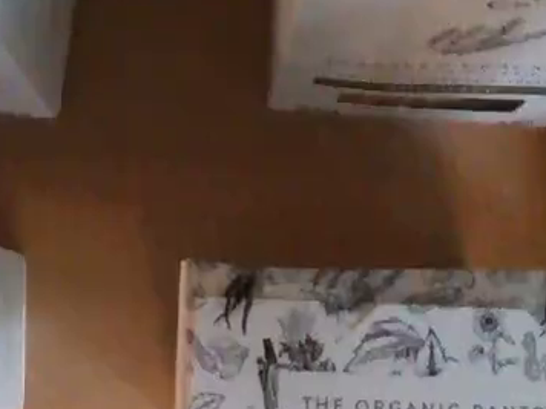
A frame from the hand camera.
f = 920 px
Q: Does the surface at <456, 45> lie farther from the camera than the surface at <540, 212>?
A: no
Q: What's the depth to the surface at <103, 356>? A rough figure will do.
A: roughly 39 cm
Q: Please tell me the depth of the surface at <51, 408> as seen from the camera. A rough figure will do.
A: roughly 38 cm
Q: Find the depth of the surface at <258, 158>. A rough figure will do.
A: roughly 40 cm
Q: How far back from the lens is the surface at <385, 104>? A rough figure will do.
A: roughly 38 cm
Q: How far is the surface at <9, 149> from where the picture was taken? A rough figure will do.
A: roughly 39 cm
